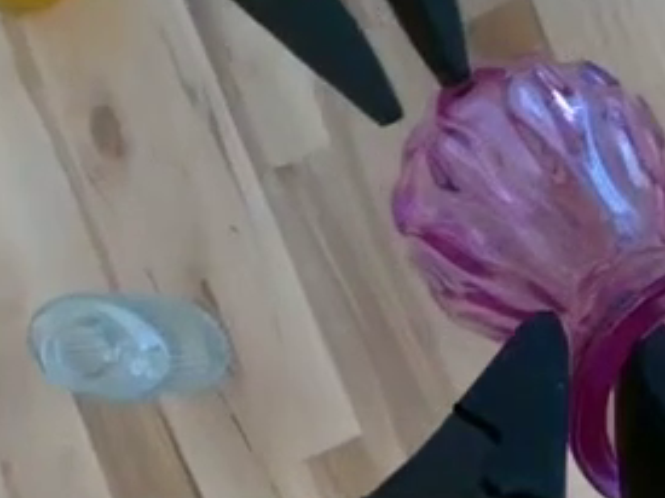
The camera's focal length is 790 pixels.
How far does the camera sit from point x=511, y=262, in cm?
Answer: 12.6
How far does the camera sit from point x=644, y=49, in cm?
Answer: 24.3
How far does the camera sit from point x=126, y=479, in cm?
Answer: 43.8
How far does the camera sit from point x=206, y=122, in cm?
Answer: 44.0
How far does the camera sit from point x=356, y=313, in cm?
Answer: 41.2
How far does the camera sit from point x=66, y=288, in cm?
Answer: 45.4
